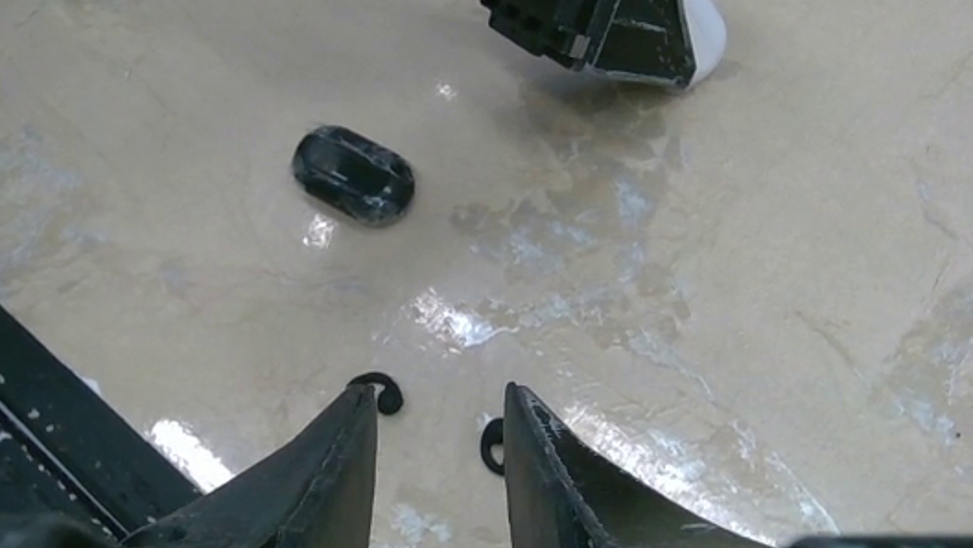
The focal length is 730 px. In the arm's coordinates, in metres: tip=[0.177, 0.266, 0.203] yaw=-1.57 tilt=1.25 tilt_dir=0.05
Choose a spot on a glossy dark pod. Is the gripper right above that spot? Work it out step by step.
Glossy dark pod: pixel (349, 172)
Going straight down, the gripper lands at: (499, 506)
Gap right in the image ≈ -0.067 m
Gap up in the image ≈ 0.156 m
Image right, in the arm's axes = (cos(yaw), sin(yaw)) = (cos(-1.57), sin(-1.57)) = (0.001, -1.000)
Image up, in the arm's axes = (-sin(yaw), cos(yaw)) = (1.000, 0.001)
Move = gap right × image right + gap up × image up = -0.067 × (0.001, -1.000) + 0.156 × (1.000, 0.001) = (0.156, 0.067) m
Target = tip + move = (0.177, 0.266) + (0.156, 0.067) = (0.333, 0.333) m
Length of the move = √(0.156² + 0.067²) = 0.170 m
Lined up (within 0.02 m)? 0.170 ≥ 0.02, so no
